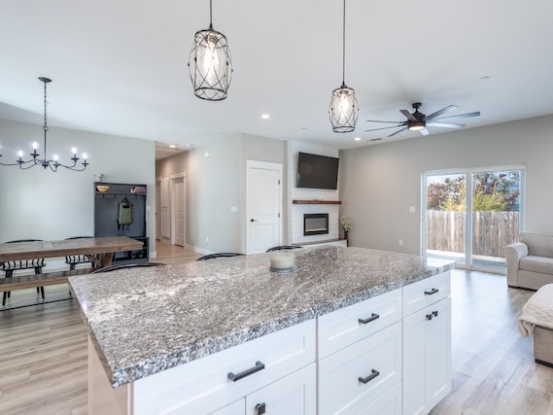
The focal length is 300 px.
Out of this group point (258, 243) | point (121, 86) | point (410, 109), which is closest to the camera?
point (121, 86)

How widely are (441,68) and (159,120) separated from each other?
4237 millimetres

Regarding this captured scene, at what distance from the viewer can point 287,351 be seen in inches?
40.0

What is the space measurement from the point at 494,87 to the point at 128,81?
4.42m

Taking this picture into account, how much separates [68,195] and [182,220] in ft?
9.93

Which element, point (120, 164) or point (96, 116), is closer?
point (96, 116)

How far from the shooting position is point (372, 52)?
9.18ft

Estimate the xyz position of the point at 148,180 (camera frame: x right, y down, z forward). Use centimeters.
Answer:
(-286, -61, 679)

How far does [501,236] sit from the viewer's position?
533 cm

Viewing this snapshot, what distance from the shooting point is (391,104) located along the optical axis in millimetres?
4254

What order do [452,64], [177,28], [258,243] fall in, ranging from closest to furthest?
[177,28] < [452,64] < [258,243]

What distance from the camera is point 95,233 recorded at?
597 centimetres

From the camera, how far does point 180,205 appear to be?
868 centimetres

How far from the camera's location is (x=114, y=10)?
2.25 metres

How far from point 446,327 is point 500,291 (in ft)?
10.9

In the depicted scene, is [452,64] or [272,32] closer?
[272,32]

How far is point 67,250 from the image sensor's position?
3.30m

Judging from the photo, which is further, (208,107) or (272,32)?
(208,107)

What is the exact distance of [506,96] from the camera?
3.90 m

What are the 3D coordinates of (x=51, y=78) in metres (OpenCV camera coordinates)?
(-2.53, -1.46, 3.47)

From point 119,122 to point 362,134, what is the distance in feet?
15.2

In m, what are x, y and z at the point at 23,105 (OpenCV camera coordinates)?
(-3.68, -1.49, 4.50)

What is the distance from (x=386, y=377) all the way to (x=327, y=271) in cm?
58
